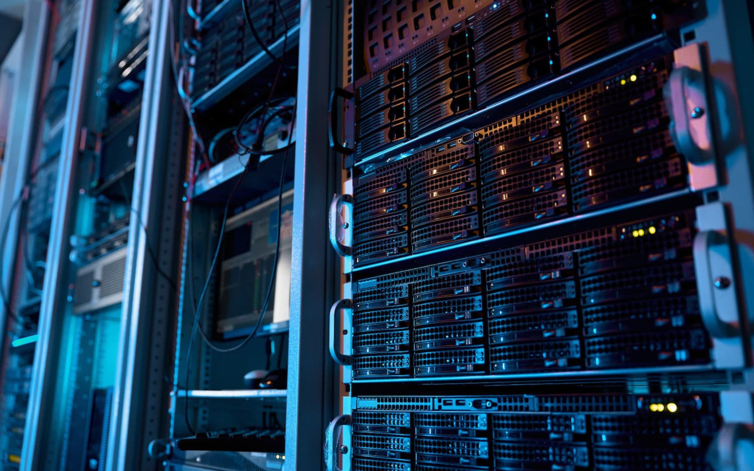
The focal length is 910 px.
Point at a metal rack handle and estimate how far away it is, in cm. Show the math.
Pixel: (714, 285)
Edges: (706, 231), (723, 337)
Size in pixels = √((723 - 706)² + (337 - 231)²) = 107 px
True size ≈ 9.1 cm
Distance from the camera = focal length · true size / size in pixels = 910 · 9.1 / 107 = 77.4 cm
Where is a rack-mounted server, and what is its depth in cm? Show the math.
Pixel: (537, 307)
Edges: (354, 331), (695, 286)
Size in pixels = √((695 - 354)² + (331 - 286)²) = 344 px
True size ≈ 33.6 cm
Distance from the camera = focal length · true size / size in pixels = 910 · 33.6 / 344 = 88.9 cm
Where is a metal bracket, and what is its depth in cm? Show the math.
Pixel: (718, 285)
Edges: (707, 205), (728, 367)
Size in pixels = √((728 - 707)² + (367 - 205)²) = 163 px
True size ≈ 13.8 cm
Distance from the camera = focal length · true size / size in pixels = 910 · 13.8 / 163 = 77.0 cm
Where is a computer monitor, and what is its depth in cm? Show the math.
Pixel: (254, 268)
Edges: (239, 335), (272, 197)
Size in pixels = √((272 - 239)² + (335 - 197)²) = 142 px
True size ≈ 23.3 cm
Distance from the camera = focal length · true size / size in pixels = 910 · 23.3 / 142 = 149.3 cm
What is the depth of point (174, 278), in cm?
151.0
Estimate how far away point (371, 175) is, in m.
1.12
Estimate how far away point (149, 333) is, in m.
1.46
